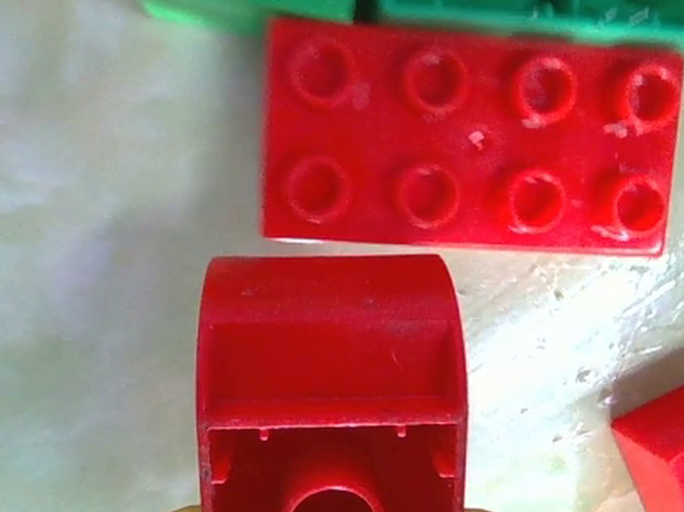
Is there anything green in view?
Yes, there is something green along the top edge of the picture.
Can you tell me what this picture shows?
It's a close-up view of red and green plastic toy building blocks lying on a pale, shiny surface.
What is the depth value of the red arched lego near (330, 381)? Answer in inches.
3.0 in.
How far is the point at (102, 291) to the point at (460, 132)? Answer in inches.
2.6 in.
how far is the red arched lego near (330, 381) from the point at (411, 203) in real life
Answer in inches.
1.2 in.
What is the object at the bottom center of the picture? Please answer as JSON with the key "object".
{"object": "red toy block with a curved side and a hollow underside"}
